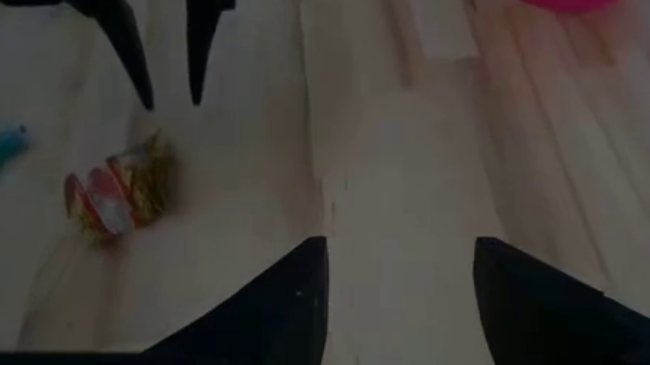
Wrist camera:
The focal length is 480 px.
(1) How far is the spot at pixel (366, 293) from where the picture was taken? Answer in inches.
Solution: Around 10.8 inches.
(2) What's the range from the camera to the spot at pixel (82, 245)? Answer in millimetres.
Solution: That's 321 millimetres.
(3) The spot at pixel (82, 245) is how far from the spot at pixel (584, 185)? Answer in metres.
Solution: 0.325 metres
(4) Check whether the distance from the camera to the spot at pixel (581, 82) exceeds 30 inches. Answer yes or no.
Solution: no
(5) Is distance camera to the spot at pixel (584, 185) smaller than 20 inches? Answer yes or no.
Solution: yes
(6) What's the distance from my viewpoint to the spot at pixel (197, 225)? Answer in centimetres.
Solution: 31.6 centimetres, roughly.
